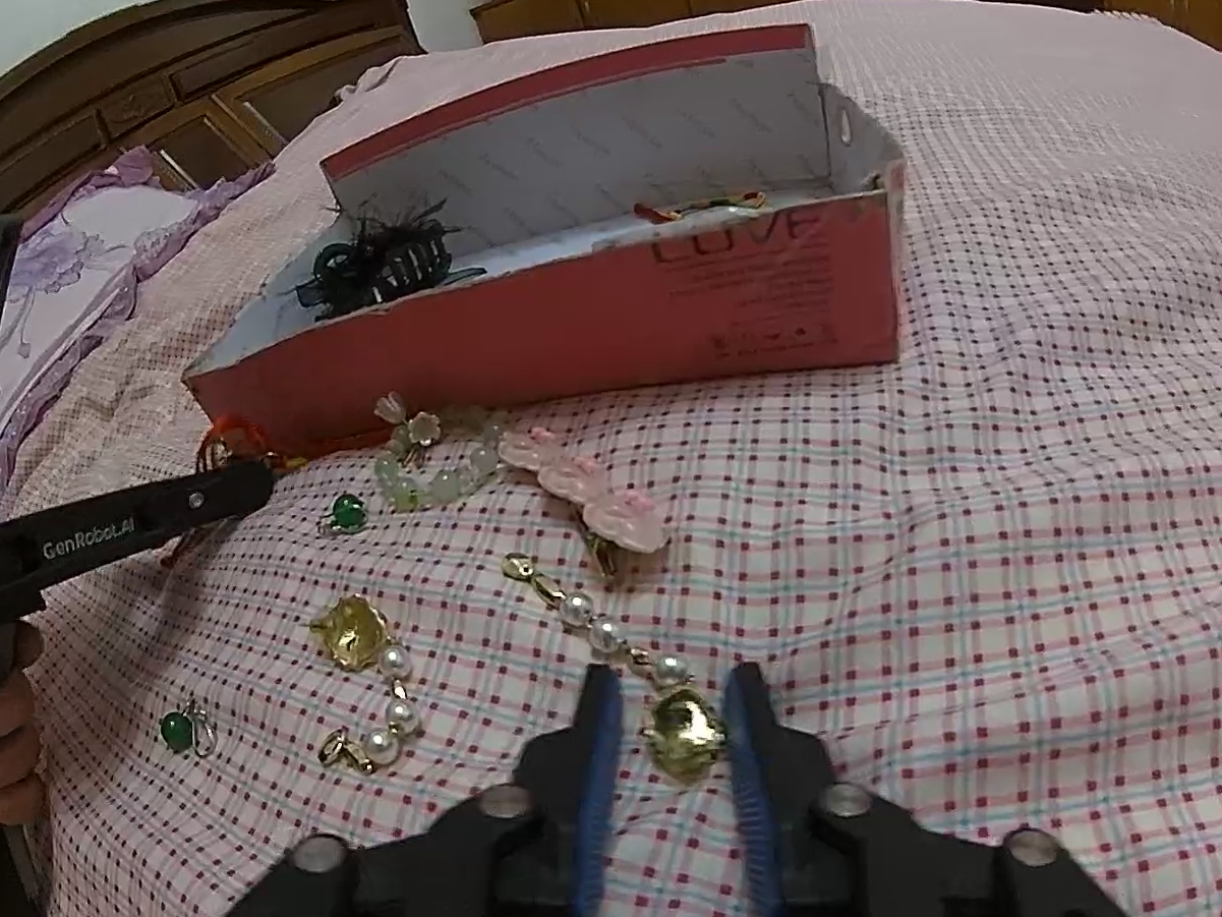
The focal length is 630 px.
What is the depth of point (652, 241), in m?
0.15
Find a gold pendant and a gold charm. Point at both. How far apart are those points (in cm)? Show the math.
Gold pendant: at (686, 737), depth ≈ 10.6 cm
Gold charm: at (352, 631), depth ≈ 13.7 cm
Offset in the image plane ≈ 8.1 cm
Depth offset = 13.7 - 10.6 = 3.1 cm
Straight-line distance = sqrt(offset in the image plane^2 + depth offset^2) = sqrt(8.1^2 + 3.1^2) = 8.7 cm
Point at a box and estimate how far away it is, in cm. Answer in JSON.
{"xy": [590, 296], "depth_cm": 16.0}
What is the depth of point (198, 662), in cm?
14.2
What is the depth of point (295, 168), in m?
0.66
